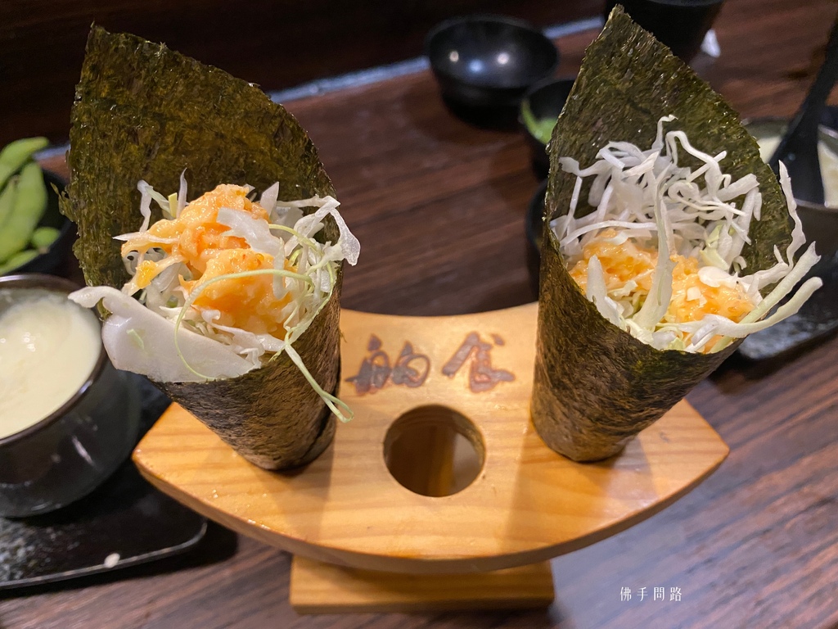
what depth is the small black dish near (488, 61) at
Somewhere near 455 millimetres.
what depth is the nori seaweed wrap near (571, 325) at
Somewhere near 199 millimetres.
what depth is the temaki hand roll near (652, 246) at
Somewhere near 231 millimetres.
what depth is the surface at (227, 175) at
Somewhere near 233 millimetres.
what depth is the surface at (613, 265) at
Somewhere near 220 millimetres.
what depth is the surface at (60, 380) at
Somewhere near 256 millimetres.
